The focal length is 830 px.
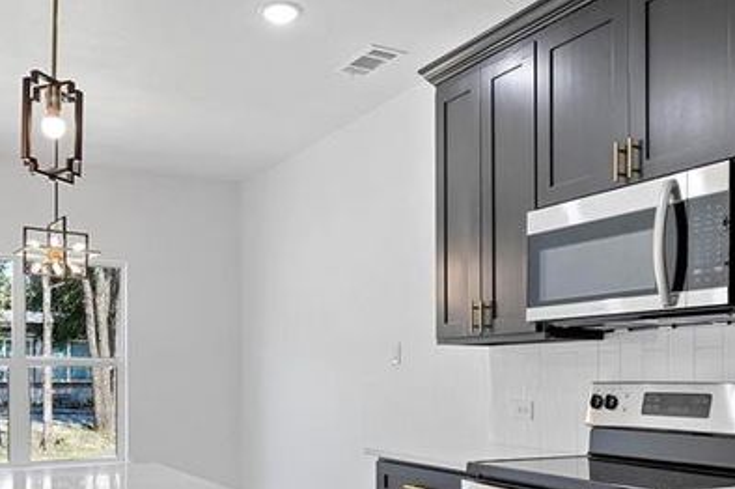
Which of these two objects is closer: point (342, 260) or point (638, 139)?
point (638, 139)

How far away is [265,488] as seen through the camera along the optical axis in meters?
5.90

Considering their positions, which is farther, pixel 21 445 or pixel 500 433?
pixel 21 445

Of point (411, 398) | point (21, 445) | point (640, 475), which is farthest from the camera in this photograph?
point (21, 445)

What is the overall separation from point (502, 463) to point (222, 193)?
4144mm

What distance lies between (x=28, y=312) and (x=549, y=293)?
3992mm

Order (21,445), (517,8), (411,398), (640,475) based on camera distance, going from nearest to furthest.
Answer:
(640,475) → (517,8) → (411,398) → (21,445)

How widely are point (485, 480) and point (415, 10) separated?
74.3 inches

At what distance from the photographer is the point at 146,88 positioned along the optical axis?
4336 mm

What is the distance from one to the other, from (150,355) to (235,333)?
723mm

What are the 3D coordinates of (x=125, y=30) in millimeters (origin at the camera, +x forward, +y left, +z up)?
(3604, 1042, 895)

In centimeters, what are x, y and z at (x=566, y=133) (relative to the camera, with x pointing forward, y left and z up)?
(312, -69, 38)

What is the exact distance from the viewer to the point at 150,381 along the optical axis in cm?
597

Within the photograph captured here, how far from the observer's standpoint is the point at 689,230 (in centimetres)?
260

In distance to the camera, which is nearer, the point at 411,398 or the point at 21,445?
the point at 411,398

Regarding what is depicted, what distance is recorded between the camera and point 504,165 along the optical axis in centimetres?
339

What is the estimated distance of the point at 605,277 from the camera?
284cm

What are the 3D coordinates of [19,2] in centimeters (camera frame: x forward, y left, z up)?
(330, 138, 94)

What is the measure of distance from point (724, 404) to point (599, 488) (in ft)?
2.12

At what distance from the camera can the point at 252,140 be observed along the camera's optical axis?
5.40 m

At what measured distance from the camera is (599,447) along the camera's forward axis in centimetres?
323

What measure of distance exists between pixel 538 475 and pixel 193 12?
7.35 feet

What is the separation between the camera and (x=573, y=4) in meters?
3.13
